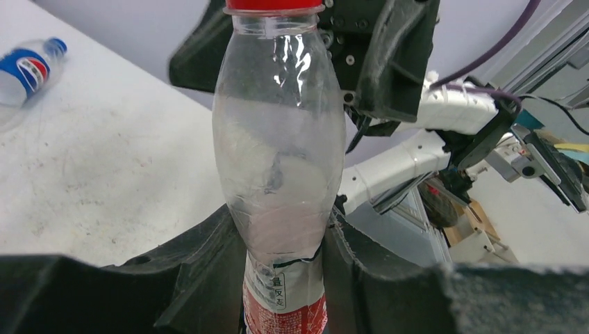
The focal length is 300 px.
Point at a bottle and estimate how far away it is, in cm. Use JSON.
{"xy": [278, 125], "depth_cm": 9.3}
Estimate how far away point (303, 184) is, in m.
0.100
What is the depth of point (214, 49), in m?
0.164
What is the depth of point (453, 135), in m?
0.470
